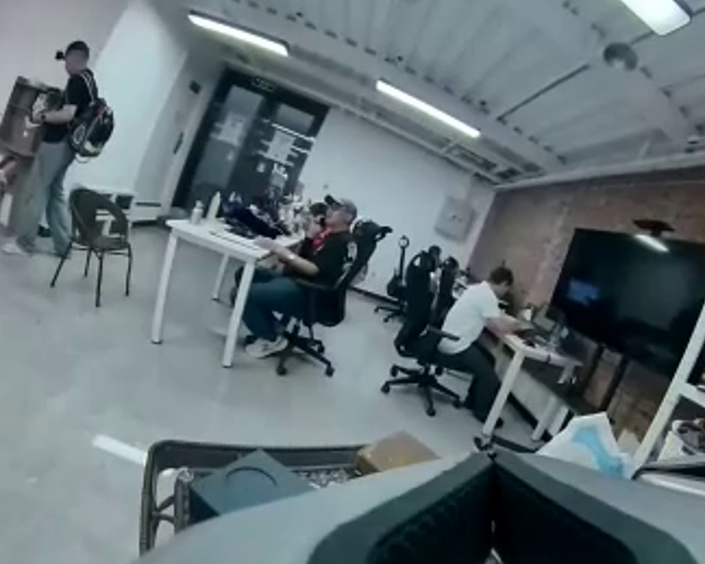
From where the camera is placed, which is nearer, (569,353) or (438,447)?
(438,447)

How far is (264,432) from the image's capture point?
165.7cm

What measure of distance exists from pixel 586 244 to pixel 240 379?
94.53 inches

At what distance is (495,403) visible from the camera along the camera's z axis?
2.086 m

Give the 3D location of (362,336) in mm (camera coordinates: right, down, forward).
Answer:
(90, 573, 3550)

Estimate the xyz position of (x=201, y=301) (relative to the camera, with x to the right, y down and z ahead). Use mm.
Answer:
(-1334, 162, 3026)

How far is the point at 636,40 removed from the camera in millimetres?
1234

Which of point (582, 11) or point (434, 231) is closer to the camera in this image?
point (582, 11)

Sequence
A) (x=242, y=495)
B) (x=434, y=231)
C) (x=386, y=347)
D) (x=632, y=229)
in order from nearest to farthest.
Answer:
1. (x=242, y=495)
2. (x=632, y=229)
3. (x=386, y=347)
4. (x=434, y=231)

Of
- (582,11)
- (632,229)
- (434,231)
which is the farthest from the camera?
(434,231)

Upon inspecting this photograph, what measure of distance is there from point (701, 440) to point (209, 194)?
294.8 centimetres

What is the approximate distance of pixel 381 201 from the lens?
5091 millimetres

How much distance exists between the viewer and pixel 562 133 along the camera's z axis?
9.487ft

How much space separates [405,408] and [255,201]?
2.308 m

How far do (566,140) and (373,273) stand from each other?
3.468 metres

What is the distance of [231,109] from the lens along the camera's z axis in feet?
16.377

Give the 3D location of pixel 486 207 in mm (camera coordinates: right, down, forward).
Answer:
(2072, -1227, 4908)

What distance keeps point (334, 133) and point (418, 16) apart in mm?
2777

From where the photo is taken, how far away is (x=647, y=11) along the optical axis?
774 mm

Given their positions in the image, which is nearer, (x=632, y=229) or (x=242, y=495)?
(x=242, y=495)

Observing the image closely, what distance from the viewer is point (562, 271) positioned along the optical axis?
199.6cm

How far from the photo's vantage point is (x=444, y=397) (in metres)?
2.587

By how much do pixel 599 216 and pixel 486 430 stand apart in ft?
7.136
